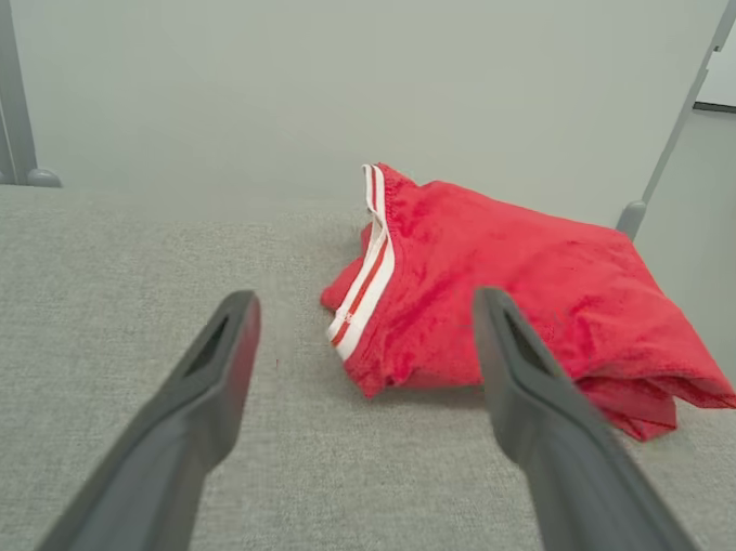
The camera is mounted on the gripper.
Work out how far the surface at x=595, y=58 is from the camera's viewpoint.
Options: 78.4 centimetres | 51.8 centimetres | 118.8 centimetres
78.4 centimetres
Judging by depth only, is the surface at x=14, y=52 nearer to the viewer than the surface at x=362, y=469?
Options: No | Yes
No
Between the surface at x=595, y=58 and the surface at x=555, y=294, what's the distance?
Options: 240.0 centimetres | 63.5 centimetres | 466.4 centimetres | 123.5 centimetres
63.5 centimetres
